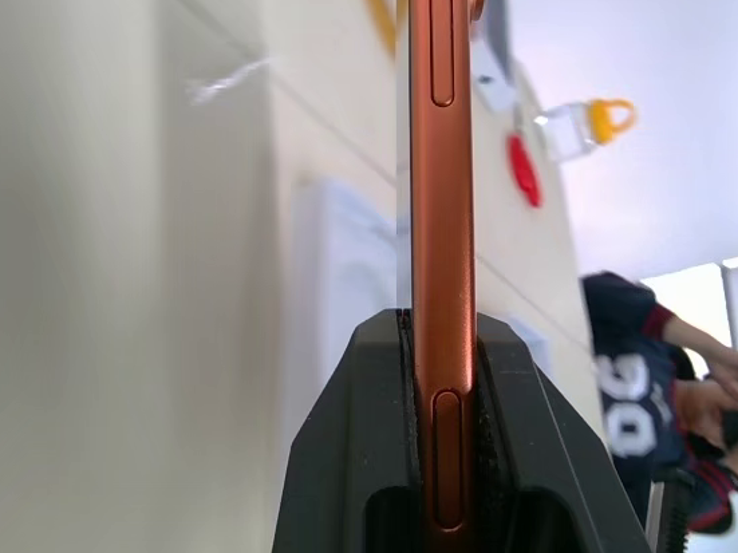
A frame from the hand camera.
Query: Order the spot at (36,82) and the spot at (441,419) by distance to the camera: which is closest?
Result: spot at (441,419)
Query: Order the spot at (512,180) and the spot at (158,313) by distance to the camera: which is closest?
Result: spot at (158,313)
Query: i need the depth for the spot at (150,255)
I need it in millimeters. A rough figure will do. Just the number.
Result: 166
